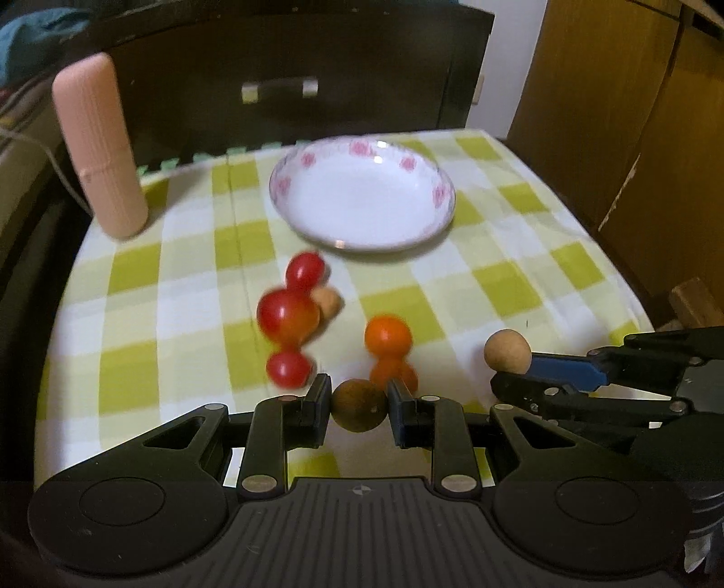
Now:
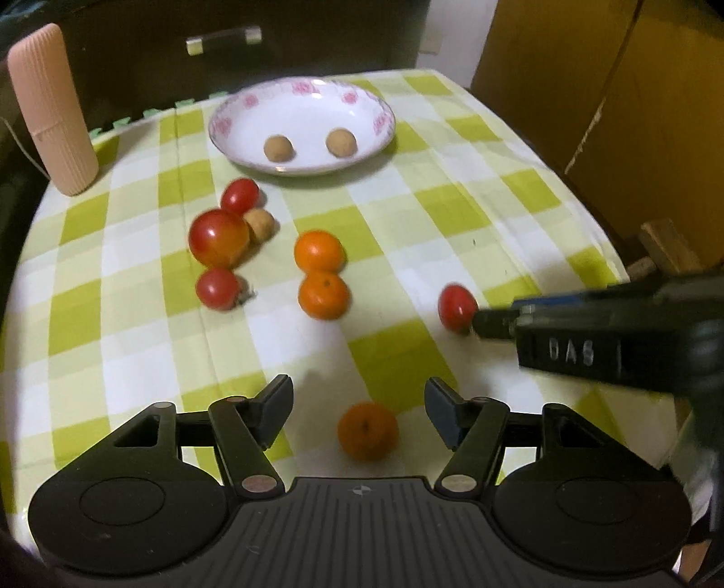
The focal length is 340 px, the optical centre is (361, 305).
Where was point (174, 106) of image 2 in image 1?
[226, 154]
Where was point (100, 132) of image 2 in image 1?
[147, 171]
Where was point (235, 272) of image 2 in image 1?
[303, 350]
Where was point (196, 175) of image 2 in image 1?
[254, 237]
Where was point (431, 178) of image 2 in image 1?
[487, 255]
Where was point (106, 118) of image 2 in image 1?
[153, 156]
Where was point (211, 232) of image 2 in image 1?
[282, 311]
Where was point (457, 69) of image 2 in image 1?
[495, 120]
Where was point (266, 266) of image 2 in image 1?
[334, 346]
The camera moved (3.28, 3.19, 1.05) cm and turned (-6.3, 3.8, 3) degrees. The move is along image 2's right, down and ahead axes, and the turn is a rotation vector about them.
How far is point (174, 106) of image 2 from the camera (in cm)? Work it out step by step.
Same point in image 1: (226, 154)
Lens distortion: too large to triangulate
Estimated depth ≈ 34.0 cm
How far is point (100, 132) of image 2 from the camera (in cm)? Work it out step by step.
Same point in image 1: (147, 171)
Lens distortion: too large to triangulate
Estimated depth ≈ 30.0 cm
